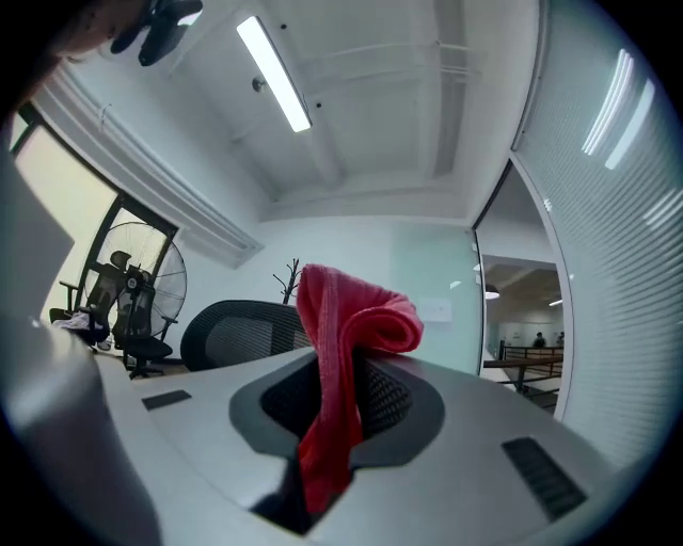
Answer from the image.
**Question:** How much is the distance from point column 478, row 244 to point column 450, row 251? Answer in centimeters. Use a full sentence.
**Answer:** Point column 478, row 244 and point column 450, row 251 sit about 32.6 centimeters from each other.

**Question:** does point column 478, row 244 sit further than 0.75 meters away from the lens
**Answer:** yes

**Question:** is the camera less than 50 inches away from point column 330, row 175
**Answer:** no

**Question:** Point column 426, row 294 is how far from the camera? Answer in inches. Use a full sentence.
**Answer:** The estimated depth of point column 426, row 294 from the camera is 55.4 inches.

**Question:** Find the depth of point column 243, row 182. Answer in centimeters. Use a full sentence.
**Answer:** Point column 243, row 182 is at a depth of 219.9 centimeters.

